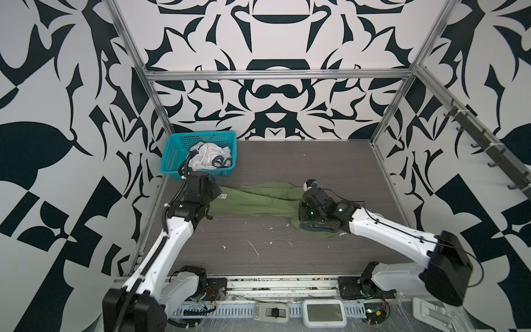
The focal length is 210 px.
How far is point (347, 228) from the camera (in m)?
0.567
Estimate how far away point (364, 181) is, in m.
1.061
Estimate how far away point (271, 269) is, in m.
0.804
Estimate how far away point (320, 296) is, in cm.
74.6
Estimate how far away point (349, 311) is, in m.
0.713
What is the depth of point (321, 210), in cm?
62.0
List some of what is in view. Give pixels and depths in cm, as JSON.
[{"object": "white digital display", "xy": [317, 313], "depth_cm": 67.0}, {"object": "small green circuit board", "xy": [375, 313], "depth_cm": 71.1}]
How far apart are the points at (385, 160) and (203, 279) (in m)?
1.094
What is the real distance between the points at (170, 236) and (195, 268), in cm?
23.9
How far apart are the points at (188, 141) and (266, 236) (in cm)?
66.0
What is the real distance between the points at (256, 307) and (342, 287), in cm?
31.3
